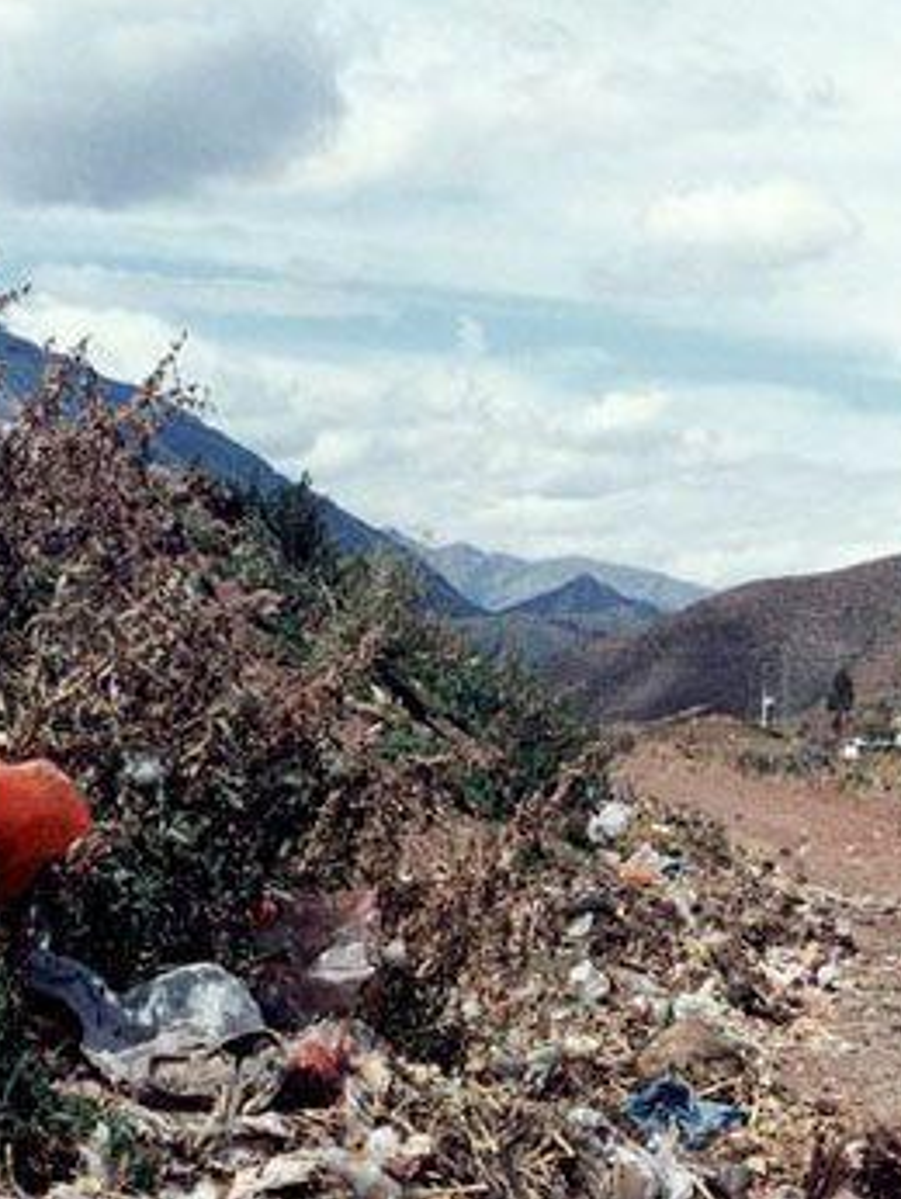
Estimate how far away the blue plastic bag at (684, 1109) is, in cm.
670.7
